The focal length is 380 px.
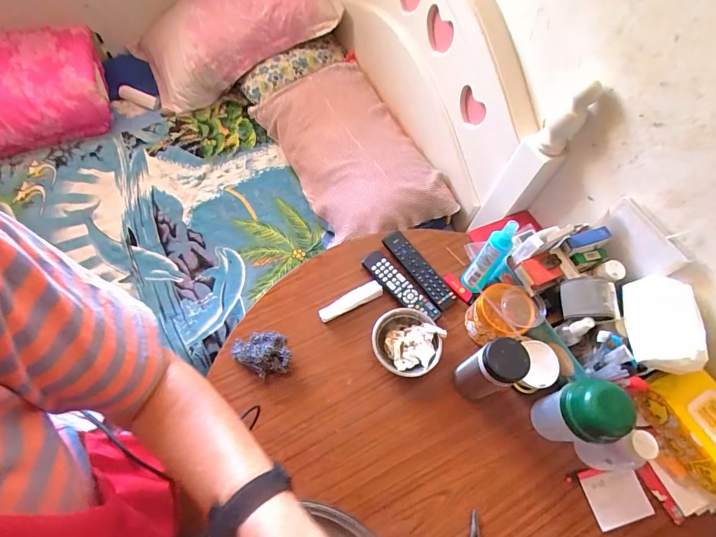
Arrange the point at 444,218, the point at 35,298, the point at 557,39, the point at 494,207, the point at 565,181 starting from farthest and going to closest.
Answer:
the point at 444,218 > the point at 494,207 > the point at 565,181 > the point at 557,39 > the point at 35,298

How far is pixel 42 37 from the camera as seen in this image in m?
1.09

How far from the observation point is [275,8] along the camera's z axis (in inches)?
40.86

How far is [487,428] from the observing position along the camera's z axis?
2.147 feet

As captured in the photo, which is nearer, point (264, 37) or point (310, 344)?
point (310, 344)

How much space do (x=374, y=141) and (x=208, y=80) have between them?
55.4cm

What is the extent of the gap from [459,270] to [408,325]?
0.569 feet

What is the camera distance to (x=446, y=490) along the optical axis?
0.61m

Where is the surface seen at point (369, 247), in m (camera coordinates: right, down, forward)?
(0.024, -0.045, 0.788)

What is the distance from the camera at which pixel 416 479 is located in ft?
2.02

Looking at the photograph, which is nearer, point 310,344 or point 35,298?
point 35,298

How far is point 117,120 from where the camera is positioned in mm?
1218

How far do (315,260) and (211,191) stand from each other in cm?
53.8

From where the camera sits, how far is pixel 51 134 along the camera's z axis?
3.565ft

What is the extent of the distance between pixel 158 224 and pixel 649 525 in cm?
125.3

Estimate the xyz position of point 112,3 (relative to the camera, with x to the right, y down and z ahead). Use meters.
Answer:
(-0.778, -0.841, 1.195)

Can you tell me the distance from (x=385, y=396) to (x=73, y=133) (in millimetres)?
1164

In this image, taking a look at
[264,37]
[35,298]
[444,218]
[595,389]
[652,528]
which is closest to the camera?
[35,298]

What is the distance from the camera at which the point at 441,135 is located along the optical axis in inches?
46.07

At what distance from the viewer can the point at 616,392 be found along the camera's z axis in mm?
515

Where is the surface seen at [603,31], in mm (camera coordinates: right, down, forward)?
(389, -375, 598)

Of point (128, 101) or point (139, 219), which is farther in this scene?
point (128, 101)

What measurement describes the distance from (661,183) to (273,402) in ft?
2.42
